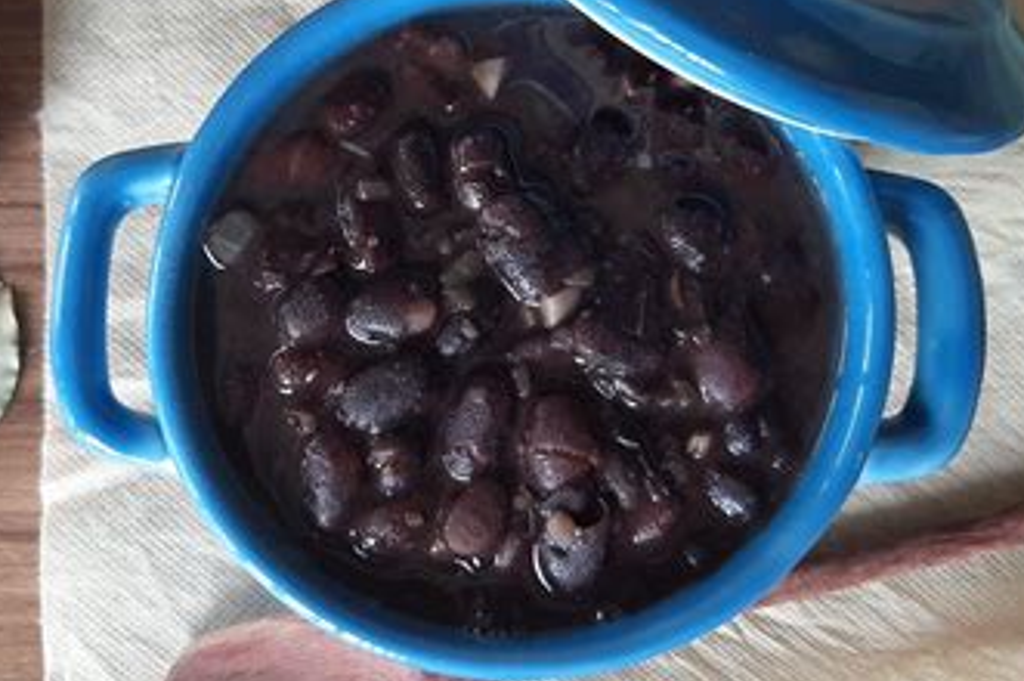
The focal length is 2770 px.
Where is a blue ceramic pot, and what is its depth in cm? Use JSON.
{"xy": [440, 645], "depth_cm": 42.1}
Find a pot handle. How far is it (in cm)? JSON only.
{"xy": [91, 301], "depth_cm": 43.2}
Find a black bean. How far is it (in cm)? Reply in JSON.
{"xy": [518, 249], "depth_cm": 41.6}
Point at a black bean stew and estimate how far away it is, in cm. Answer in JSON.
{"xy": [515, 323], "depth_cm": 42.6}
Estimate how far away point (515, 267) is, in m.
0.42
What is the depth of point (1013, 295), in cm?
48.5
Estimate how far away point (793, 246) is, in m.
0.43
